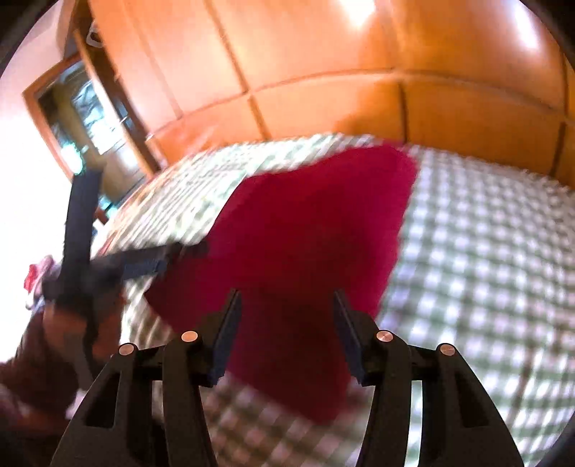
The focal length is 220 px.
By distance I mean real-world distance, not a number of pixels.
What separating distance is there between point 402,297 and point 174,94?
836 millimetres

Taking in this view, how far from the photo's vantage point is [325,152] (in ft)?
1.228

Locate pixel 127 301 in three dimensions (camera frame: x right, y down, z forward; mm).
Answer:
(-275, 103, 295)

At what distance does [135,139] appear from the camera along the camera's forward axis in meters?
1.137

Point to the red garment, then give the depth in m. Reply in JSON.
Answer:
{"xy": [308, 230], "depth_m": 0.228}

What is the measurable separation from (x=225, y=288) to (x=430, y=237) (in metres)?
0.217

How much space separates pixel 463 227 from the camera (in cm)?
18.6

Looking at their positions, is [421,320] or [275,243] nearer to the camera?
[421,320]

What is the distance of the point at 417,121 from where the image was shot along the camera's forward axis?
1.089 feet

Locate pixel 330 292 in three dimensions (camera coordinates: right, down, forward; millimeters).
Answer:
(35, 44, 182)

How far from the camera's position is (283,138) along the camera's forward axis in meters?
0.549

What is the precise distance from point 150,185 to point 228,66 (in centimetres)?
43.7

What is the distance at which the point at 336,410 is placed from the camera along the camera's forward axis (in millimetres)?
126

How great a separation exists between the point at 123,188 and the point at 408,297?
387.9 centimetres

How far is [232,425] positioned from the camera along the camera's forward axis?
5.42 inches

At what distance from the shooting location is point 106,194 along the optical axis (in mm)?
2534

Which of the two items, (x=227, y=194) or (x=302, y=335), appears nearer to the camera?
(x=302, y=335)

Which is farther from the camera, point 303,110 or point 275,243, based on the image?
point 303,110
